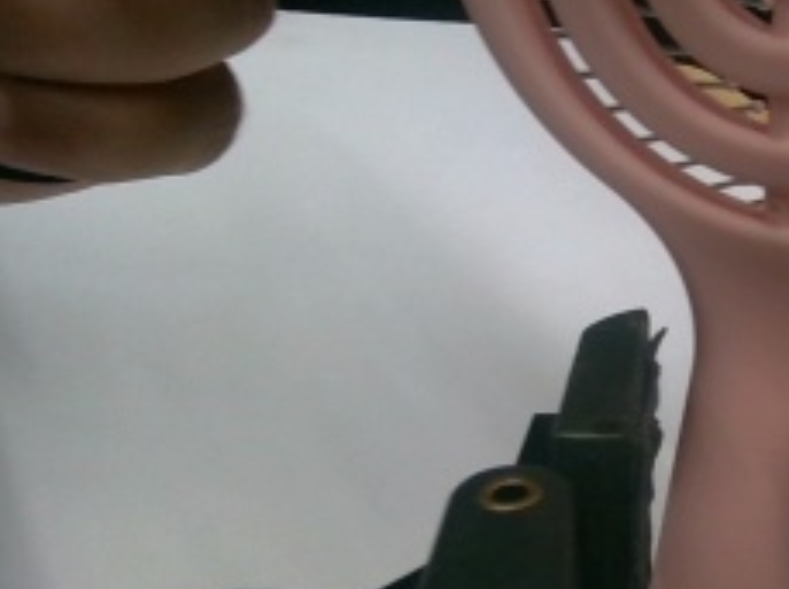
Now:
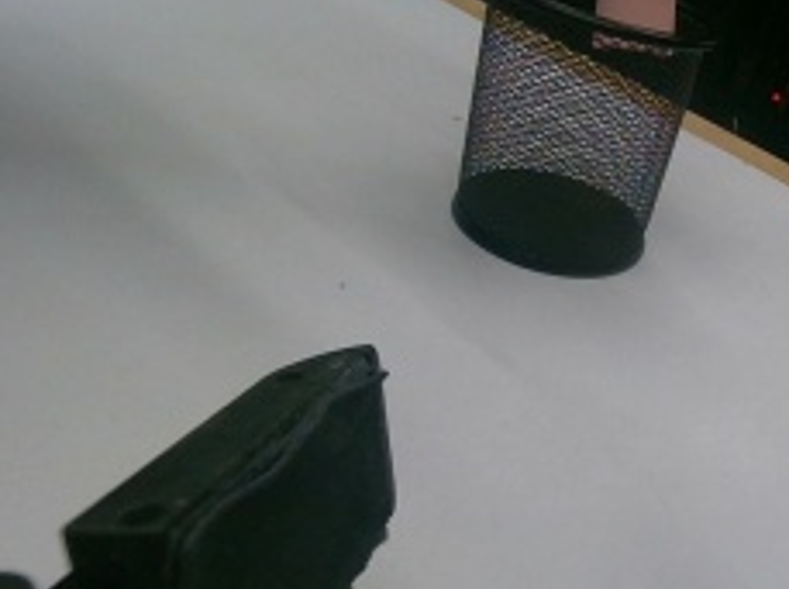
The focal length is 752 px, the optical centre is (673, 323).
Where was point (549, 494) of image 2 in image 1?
out of view
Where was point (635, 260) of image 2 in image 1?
out of view
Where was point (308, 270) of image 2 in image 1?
hidden
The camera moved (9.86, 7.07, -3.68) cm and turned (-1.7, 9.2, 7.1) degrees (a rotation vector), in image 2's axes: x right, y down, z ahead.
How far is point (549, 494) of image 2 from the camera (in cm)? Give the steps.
In image 1: out of view, so can't triangulate
Estimated depth ≈ 20.2 cm
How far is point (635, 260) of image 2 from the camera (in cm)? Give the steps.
In image 1: out of view, so can't triangulate
Estimated depth ≈ 31.8 cm
